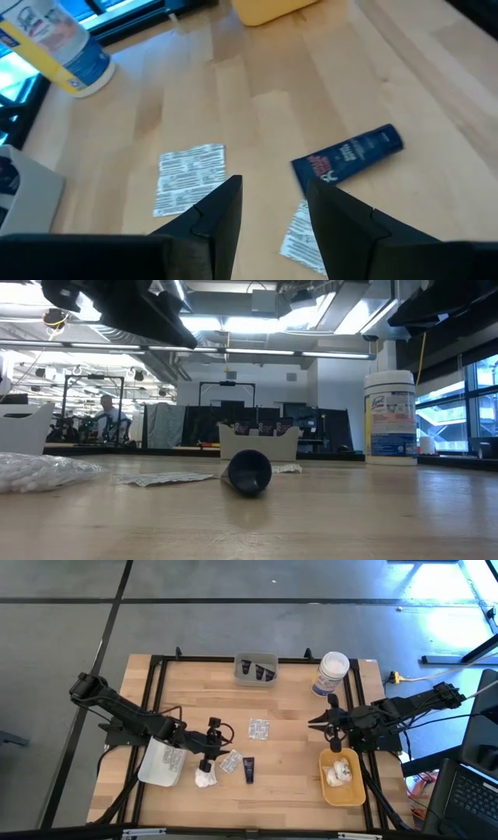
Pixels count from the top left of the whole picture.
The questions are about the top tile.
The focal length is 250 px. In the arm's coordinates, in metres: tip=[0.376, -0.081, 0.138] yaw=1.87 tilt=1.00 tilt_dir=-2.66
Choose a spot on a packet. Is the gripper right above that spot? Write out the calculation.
Packet: pixel (190, 178)
Spot straight below the gripper: (309, 256)
Gap right in the image ~ -0.130 m
Gap up in the image ~ 0.095 m
Image right, in the arm's axes = (cos(yaw), sin(yaw)) = (cos(1.87), sin(1.87)) = (-0.295, 0.956)
Image up, in the arm's axes = (-sin(yaw), cos(yaw)) = (-0.956, -0.295)
Move = gap right * image right + gap up * image up = -0.130 * (-0.295, 0.956) + 0.095 * (-0.956, -0.295) = (-0.052, -0.152) m
New position = tip + move = (0.376, -0.081) + (-0.052, -0.152) = (0.324, -0.233) m
Distance to move = sqrt((-0.052)**2 + (-0.152)**2) = 0.161 m
Lined up (within 0.02 m)? 0.161 >= 0.02, so no
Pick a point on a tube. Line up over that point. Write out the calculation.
Tube: pixel (349, 154)
Spot straight below the gripper: (309, 256)
Gap right in the image ~ 0.051 m
Gap up in the image ~ 0.081 m
Image right, in the arm's axes = (cos(yaw), sin(yaw)) = (cos(1.87), sin(1.87)) = (-0.295, 0.956)
Image up, in the arm's axes = (-sin(yaw), cos(yaw)) = (-0.956, -0.295)
Move = gap right * image right + gap up * image up = 0.051 * (-0.295, 0.956) + 0.081 * (-0.956, -0.295) = (-0.092, 0.025) m
New position = tip + move = (0.376, -0.081) + (-0.092, 0.025) = (0.284, -0.056) m
Distance to move = sqrt((-0.092)**2 + 0.025**2) = 0.095 m
Lined up to begin with (within 0.02 m)? 0.095 >= 0.02, so no
